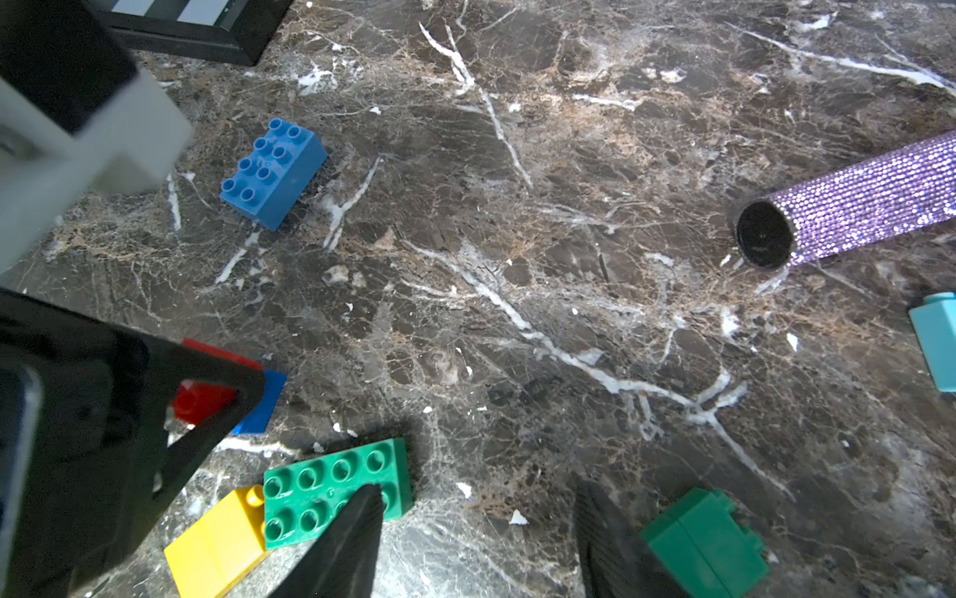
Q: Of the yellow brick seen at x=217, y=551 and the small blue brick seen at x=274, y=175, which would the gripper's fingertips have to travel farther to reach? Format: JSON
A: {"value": "small blue brick"}
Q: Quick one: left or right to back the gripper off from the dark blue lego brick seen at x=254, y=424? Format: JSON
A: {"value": "right"}
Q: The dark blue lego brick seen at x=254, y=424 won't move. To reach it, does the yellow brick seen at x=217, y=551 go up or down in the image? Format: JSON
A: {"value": "up"}
